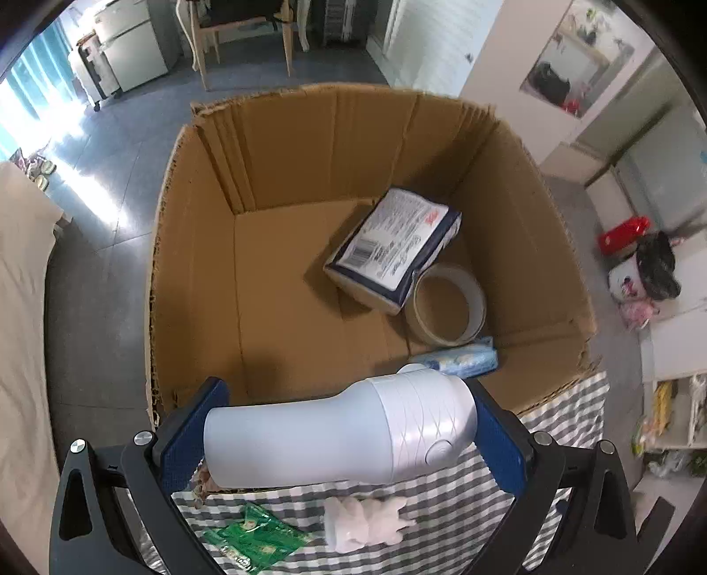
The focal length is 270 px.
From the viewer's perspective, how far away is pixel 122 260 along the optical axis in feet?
2.449

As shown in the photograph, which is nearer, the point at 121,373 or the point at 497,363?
the point at 497,363

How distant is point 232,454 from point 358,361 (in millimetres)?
191

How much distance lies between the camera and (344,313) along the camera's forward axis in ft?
0.884

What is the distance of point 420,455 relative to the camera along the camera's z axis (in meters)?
0.080

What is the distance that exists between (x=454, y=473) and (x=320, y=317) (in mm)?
208

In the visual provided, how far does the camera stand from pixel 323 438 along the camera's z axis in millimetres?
84

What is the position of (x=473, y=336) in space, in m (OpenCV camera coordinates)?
(0.129, 0.039, 0.261)

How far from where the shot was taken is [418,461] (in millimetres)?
80

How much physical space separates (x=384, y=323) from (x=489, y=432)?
196 millimetres

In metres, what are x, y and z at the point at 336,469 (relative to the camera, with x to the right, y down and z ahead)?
(-0.005, 0.059, 0.082)

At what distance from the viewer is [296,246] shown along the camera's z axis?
11.02 inches

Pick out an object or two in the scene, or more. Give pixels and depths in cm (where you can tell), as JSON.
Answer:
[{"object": "tape roll", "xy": [448, 305], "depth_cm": 28.1}, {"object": "blue packet", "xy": [464, 358], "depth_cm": 24.2}, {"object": "white bottle", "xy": [335, 434], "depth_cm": 8.5}, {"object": "tissue pack", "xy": [393, 247]}, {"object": "chair", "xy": [240, 10]}, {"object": "open cardboard box", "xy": [199, 265]}]

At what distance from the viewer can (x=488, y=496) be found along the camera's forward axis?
210 mm

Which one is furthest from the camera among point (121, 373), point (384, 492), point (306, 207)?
point (121, 373)

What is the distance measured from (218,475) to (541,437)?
0.359ft

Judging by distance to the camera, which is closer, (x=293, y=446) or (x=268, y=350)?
(x=293, y=446)

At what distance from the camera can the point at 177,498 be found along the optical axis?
168 mm
